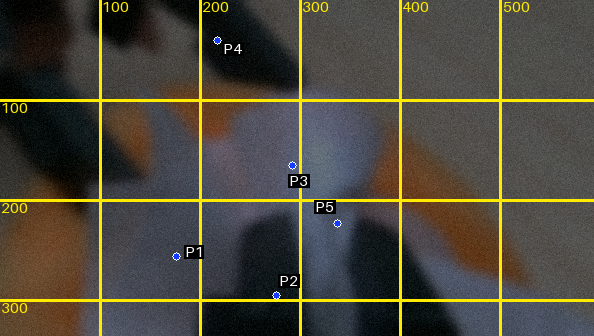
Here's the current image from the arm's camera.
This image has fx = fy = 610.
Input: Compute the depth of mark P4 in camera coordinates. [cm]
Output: Approximately 19.0 cm.
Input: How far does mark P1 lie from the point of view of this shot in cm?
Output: The depth is 9.9 cm.
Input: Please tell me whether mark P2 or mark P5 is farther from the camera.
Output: Looks like mark P5.
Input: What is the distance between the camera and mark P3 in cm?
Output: Somewhere near 11.7 cm.
